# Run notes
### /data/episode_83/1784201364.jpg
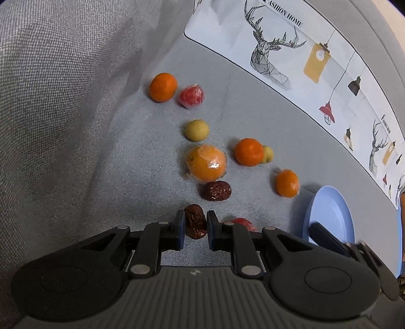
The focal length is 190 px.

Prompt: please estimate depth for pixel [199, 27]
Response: Around 31.2 centimeters.

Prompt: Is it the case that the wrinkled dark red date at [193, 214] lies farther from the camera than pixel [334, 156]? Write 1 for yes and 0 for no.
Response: 0

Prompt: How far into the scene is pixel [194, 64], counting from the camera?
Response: Estimated at 27.7 centimeters.

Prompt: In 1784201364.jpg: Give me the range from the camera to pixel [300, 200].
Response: Approximately 26.9 centimeters.

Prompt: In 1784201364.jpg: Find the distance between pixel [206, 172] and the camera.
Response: It's about 18.3 centimeters away.

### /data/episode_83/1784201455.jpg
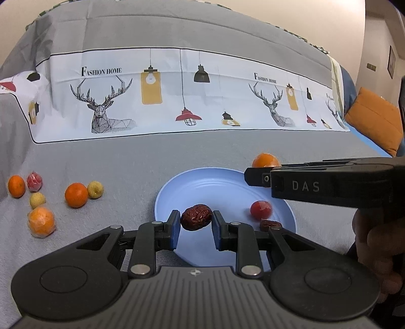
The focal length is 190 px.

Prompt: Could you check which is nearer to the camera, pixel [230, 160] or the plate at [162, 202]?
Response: That would be the plate at [162, 202].

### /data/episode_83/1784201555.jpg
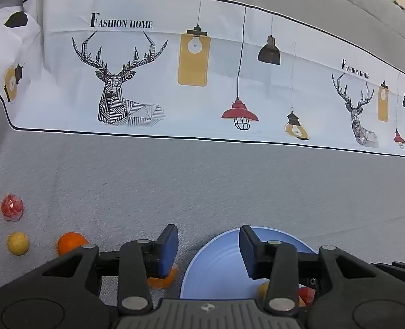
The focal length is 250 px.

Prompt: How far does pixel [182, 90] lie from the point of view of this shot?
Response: It's 47.5 centimeters away.

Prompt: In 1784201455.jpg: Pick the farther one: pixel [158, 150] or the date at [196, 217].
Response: That's pixel [158, 150].

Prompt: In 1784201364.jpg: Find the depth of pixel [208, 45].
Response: I'd estimate 31.5 centimeters.

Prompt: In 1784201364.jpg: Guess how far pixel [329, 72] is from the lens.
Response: Approximately 38.6 centimeters.

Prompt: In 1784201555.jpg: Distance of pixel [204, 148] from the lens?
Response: The camera is 42.4 centimeters from pixel [204, 148].

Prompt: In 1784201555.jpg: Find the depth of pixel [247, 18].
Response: Approximately 46.9 centimeters.

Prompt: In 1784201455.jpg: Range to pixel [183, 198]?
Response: The camera is 27.9 centimeters from pixel [183, 198].

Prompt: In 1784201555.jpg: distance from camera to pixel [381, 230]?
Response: Pixel [381, 230] sits about 37.5 centimeters away.

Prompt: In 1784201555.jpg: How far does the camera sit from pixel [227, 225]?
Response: 32.5 centimeters or so.

